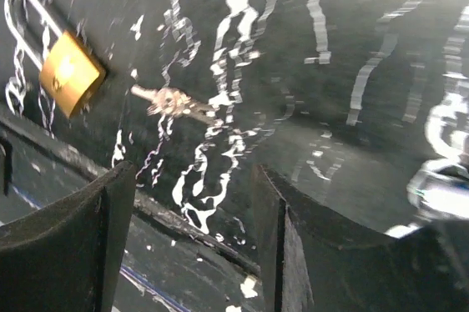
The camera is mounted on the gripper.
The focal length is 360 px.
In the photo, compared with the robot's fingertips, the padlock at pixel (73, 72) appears higher.
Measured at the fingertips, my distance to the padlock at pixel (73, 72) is 17.9 cm.
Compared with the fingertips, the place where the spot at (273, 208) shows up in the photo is lower.
